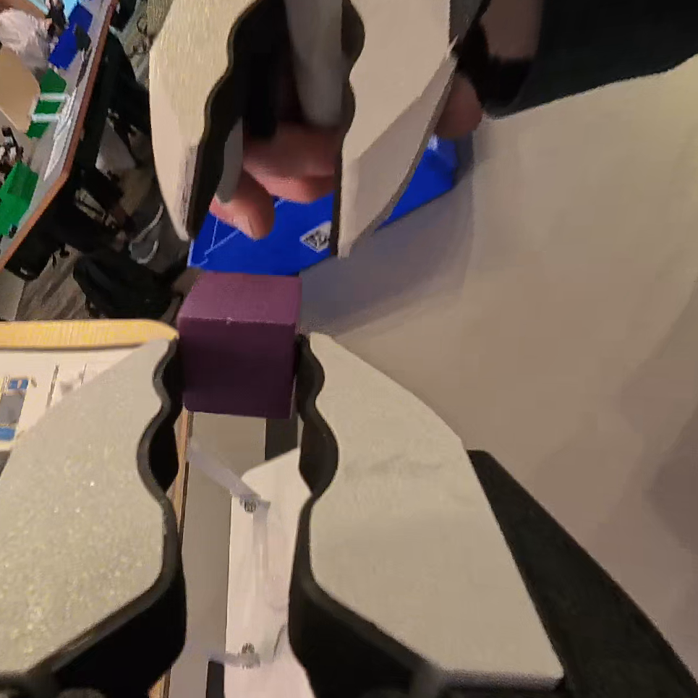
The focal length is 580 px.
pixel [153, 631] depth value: 6.5 centimeters
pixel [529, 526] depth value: 8.4 centimeters
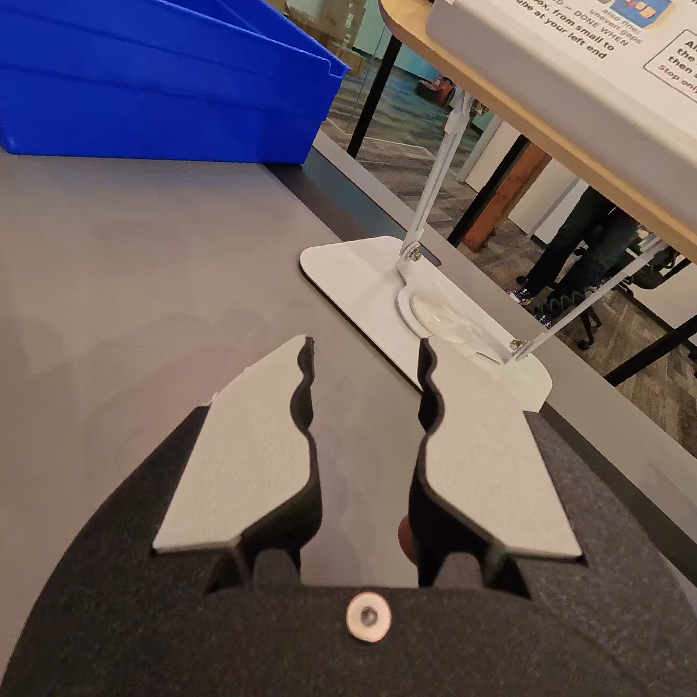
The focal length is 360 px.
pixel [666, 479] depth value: 30.9 centimeters
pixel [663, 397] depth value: 235.1 centimeters
